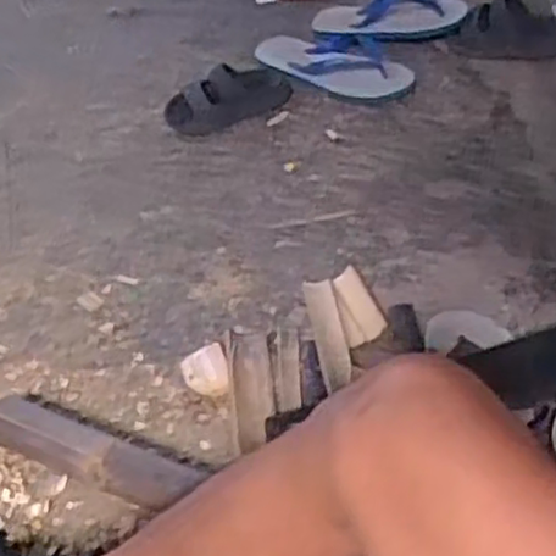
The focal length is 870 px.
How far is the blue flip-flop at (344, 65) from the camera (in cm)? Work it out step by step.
Opposite edges: (254, 49), (415, 84)
True size ≈ 25.3 cm
Apparent size = √((415 − 254)² + (84 − 49)²) = 165 px
Depth = focal length × true size / apparent size = 870 × 25.3 / 165 = 133.4 cm
